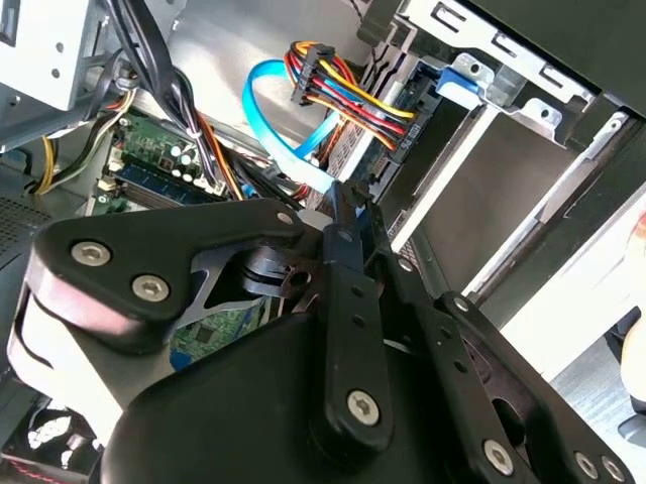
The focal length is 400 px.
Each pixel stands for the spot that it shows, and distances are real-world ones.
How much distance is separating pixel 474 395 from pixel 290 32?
28.4 cm

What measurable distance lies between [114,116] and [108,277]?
27.2cm

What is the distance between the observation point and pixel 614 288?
0.400 metres

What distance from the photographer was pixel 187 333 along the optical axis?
0.410 m

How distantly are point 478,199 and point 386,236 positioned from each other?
0.145 meters

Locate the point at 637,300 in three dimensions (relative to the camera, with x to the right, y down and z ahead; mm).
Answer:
(323, 63, 404)

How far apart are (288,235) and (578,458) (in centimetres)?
8.1

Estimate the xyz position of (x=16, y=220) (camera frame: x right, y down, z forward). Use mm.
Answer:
(-225, -14, 291)

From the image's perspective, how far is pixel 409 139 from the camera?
0.163m

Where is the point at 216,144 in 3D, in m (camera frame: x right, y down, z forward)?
(-0.069, -0.062, 0.260)

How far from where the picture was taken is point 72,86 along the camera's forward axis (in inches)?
6.06

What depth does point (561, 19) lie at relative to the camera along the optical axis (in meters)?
0.133

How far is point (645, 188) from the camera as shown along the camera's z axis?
0.161m

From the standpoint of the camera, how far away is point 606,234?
36.7 cm

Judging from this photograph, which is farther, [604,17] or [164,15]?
[164,15]

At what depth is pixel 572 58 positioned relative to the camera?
13.9 centimetres

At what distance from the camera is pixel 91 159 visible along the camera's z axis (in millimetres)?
324

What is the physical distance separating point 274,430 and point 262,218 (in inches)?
2.34

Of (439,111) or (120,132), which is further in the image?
(120,132)

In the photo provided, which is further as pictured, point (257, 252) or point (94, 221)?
point (257, 252)

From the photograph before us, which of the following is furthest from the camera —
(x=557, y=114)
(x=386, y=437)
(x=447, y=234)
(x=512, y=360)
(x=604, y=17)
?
(x=447, y=234)

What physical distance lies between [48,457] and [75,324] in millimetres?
321

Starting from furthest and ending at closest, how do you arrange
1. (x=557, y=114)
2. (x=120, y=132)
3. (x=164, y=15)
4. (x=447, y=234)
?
(x=120, y=132)
(x=447, y=234)
(x=164, y=15)
(x=557, y=114)
